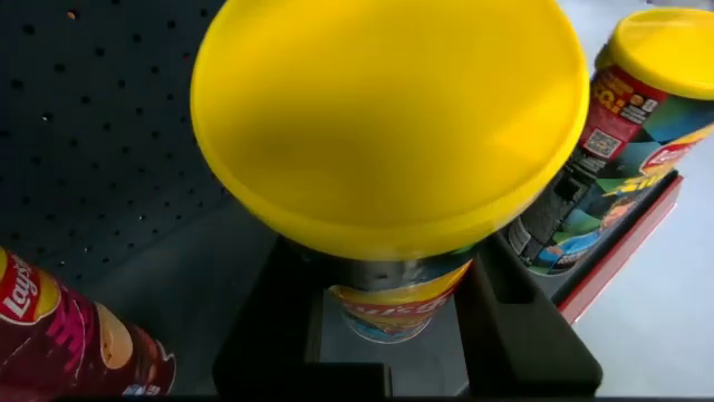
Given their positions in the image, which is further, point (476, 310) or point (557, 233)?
point (557, 233)

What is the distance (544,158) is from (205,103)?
0.057m

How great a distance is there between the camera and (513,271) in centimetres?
8.7

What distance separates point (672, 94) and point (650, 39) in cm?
3.1

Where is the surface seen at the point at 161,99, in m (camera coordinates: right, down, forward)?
(-0.161, -0.089, 0.298)

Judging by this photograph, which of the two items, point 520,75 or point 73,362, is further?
point 73,362

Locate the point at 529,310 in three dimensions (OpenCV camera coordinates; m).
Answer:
(0.037, 0.022, 0.079)

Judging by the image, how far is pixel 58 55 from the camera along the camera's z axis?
24.0 cm

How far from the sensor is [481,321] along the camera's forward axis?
0.277 feet

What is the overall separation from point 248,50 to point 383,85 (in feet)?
0.088

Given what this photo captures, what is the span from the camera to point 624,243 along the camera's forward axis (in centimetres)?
36.0

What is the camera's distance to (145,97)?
29.0 centimetres

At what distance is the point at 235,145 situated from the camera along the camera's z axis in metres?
0.062

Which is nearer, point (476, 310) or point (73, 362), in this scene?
point (476, 310)

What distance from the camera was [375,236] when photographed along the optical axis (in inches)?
2.14

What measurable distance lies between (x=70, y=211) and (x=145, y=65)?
0.141 meters

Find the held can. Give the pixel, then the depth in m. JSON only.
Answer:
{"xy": [640, 101], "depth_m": 0.193}

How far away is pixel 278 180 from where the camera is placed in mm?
58

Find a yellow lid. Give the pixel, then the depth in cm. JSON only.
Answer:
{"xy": [389, 112], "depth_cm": 6.1}
